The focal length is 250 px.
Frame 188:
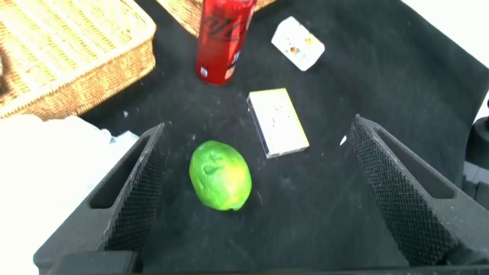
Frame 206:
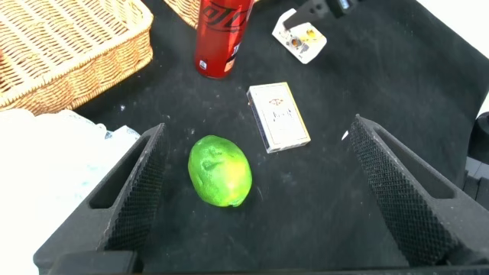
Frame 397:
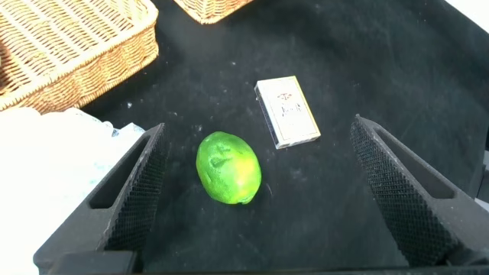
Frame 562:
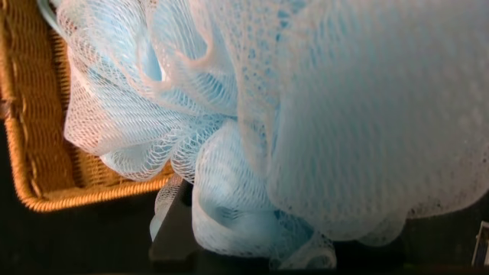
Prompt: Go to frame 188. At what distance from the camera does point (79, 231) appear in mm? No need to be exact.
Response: 68 mm

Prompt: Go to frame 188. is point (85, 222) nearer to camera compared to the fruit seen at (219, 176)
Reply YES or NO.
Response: YES

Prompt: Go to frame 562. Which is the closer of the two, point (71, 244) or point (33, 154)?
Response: point (33, 154)

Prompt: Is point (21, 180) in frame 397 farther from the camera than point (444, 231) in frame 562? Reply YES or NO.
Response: NO

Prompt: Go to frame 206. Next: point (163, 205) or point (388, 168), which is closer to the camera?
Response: point (388, 168)

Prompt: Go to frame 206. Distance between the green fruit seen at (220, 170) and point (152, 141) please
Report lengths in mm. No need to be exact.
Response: 151 mm

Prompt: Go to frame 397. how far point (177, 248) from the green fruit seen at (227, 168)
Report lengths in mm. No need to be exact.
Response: 101 mm

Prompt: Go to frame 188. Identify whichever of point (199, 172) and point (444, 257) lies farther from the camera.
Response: point (199, 172)

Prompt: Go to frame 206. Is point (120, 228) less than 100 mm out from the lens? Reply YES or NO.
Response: YES

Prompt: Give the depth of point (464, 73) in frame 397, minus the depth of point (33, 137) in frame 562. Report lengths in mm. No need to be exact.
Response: 255 mm

